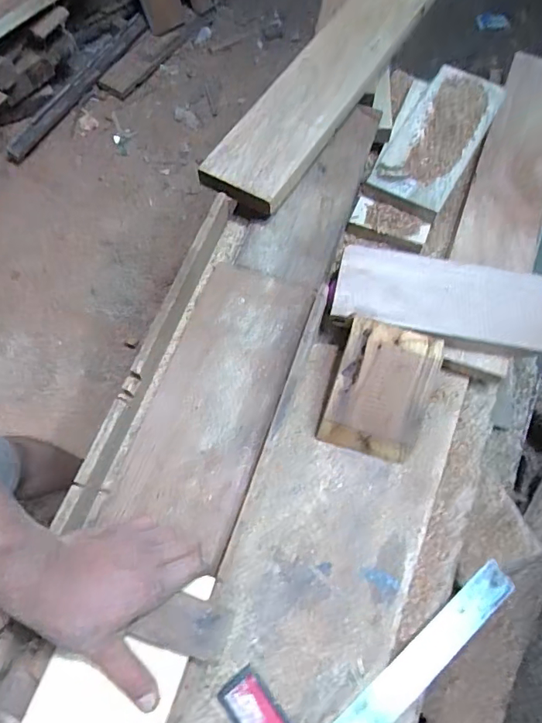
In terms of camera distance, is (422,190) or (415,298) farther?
(422,190)

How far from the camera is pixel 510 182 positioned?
0.715 metres

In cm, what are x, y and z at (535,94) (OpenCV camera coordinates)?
(43.1, -43.6, 80.4)

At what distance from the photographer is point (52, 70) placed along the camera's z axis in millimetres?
1480

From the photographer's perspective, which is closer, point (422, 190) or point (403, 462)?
point (403, 462)

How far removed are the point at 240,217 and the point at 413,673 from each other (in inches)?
21.93

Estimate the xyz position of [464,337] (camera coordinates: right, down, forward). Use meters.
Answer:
(0.228, -0.028, 0.583)

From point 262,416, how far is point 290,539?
14.0cm

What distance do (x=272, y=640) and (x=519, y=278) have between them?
508mm

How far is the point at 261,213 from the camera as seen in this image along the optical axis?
0.618 metres

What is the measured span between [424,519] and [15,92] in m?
1.585

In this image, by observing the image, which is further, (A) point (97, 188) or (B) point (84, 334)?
(A) point (97, 188)

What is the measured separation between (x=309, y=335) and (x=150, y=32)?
1809 millimetres

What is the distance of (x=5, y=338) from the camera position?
130.1 cm

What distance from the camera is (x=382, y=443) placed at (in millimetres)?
562

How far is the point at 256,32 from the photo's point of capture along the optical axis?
5.832 ft

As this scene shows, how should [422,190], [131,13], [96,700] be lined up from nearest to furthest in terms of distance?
[96,700] < [422,190] < [131,13]

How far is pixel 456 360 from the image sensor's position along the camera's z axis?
60.1 centimetres

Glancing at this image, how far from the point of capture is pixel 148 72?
170.0 cm

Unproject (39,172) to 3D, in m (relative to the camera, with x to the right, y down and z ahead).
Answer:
(-0.715, -0.586, 1.528)

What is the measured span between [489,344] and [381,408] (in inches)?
6.33

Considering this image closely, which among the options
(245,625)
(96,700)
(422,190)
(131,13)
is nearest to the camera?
(96,700)

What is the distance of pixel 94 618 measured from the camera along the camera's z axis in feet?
1.195
